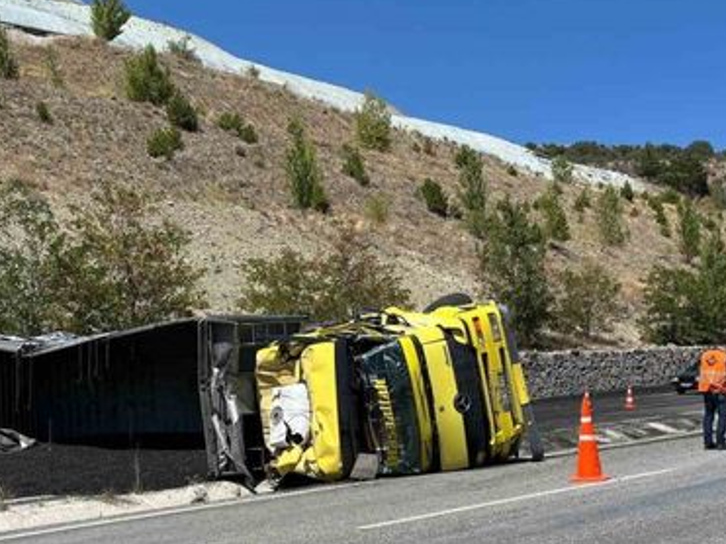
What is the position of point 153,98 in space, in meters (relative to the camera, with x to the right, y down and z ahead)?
(-10.17, -8.41, 51.58)

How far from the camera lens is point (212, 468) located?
47.7ft

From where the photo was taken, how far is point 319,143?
57.2 meters

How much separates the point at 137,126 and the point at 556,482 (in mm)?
37625

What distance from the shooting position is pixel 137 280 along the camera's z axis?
24.1 meters

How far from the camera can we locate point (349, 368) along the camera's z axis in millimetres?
14159

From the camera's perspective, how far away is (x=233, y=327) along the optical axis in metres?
15.0

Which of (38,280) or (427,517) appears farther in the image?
(38,280)

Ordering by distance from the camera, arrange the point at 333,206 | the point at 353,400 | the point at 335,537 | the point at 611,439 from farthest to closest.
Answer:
the point at 333,206 → the point at 611,439 → the point at 353,400 → the point at 335,537

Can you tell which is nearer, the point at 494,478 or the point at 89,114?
the point at 494,478

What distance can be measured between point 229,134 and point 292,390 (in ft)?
127

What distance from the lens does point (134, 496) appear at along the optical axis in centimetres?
1337

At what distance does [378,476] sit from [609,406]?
51.0 ft

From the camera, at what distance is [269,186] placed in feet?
150

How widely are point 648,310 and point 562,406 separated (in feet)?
59.2

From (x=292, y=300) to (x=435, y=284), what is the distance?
11.9 m

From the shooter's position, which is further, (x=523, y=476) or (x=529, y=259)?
(x=529, y=259)

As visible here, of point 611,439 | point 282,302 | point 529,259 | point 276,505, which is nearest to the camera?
point 276,505

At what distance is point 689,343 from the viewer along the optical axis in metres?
44.8

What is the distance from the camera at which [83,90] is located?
51502 millimetres

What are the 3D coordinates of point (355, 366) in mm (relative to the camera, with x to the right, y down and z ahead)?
(-106, 1295, 14339)

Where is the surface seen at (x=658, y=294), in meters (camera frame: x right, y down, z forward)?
(12.65, 0.97, 45.11)

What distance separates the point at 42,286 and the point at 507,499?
14.9 m
